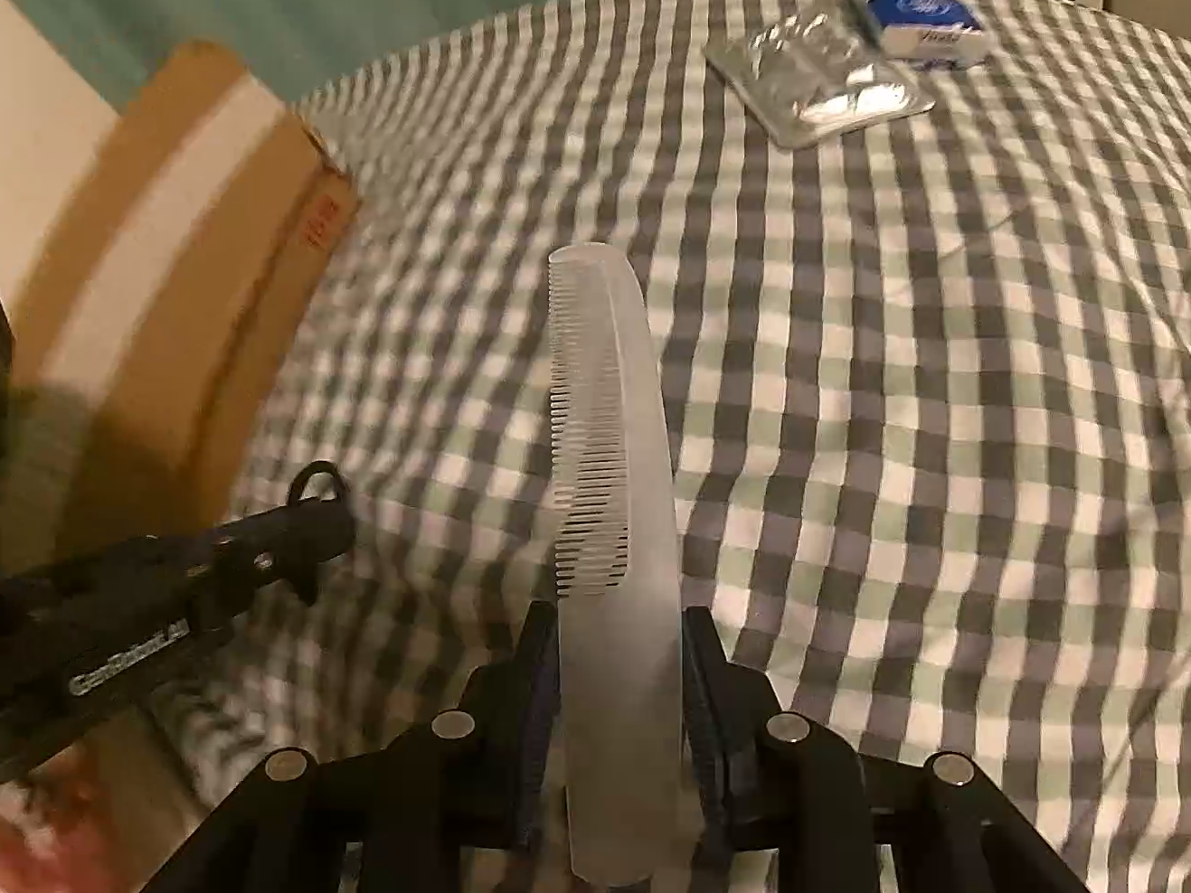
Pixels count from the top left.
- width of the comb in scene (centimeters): 2.5
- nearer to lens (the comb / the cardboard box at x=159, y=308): comb
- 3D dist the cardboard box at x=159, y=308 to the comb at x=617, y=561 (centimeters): 21.5
